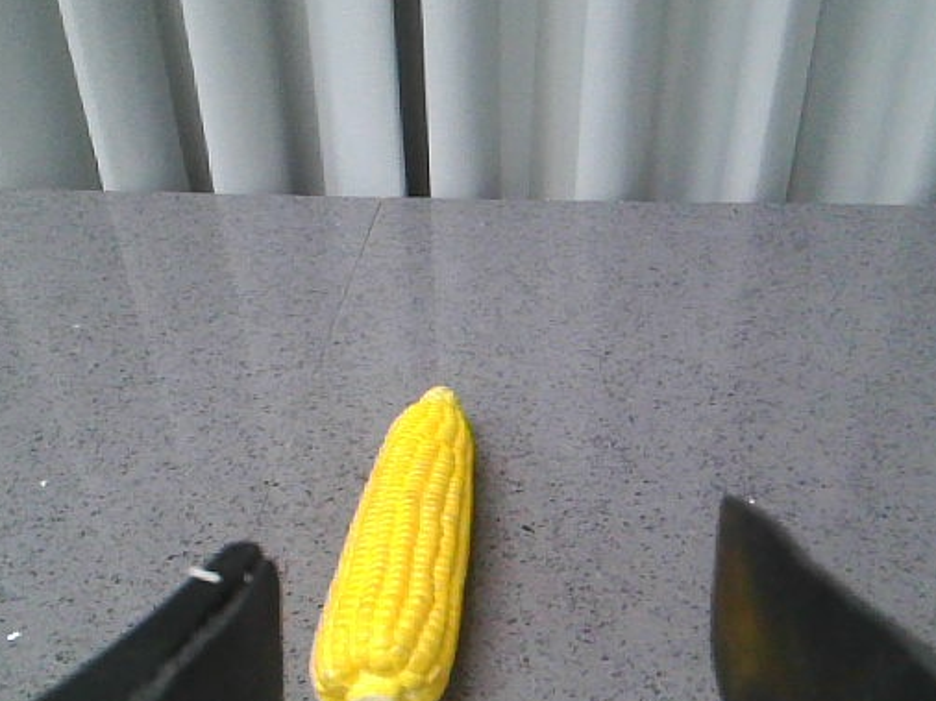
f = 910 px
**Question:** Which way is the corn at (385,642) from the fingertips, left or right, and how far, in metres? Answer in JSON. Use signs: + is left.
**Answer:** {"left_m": 0.037}

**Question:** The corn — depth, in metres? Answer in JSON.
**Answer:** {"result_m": 0.304}

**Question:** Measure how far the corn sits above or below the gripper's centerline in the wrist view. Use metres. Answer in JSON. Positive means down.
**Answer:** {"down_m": 0.126}

